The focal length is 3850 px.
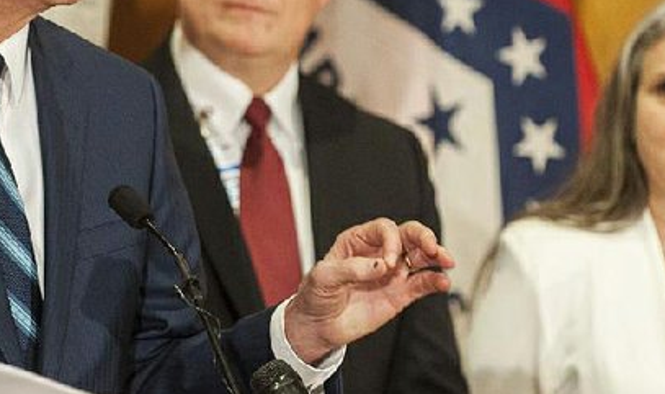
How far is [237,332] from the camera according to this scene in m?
4.77

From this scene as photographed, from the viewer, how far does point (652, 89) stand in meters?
7.47

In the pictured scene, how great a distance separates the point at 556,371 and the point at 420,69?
1.49 metres

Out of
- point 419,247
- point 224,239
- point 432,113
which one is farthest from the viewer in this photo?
point 432,113

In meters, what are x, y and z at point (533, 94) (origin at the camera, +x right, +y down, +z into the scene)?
(0.46, -0.23, 8.72)

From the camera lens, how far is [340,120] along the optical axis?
718cm

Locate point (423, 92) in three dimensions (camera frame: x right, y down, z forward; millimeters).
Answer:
(204, -233, 8562)

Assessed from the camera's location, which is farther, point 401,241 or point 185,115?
point 185,115

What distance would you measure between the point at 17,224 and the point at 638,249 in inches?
113

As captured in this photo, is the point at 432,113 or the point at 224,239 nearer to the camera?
the point at 224,239

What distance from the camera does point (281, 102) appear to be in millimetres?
7144

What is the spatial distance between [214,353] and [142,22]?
192 inches

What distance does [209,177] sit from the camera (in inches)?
267

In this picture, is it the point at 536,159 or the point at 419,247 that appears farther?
the point at 536,159

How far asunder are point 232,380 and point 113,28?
500 centimetres

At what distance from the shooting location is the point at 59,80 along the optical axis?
493 centimetres

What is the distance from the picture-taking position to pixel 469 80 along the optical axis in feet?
28.3

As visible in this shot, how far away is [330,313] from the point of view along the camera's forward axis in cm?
456

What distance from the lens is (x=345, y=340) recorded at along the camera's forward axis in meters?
4.59

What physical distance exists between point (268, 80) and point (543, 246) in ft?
2.07

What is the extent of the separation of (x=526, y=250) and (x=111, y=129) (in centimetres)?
245

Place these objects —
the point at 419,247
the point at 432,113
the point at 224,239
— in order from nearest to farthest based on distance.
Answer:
the point at 419,247 → the point at 224,239 → the point at 432,113

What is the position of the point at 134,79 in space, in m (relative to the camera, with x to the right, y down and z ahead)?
(-0.27, -0.16, 5.16)
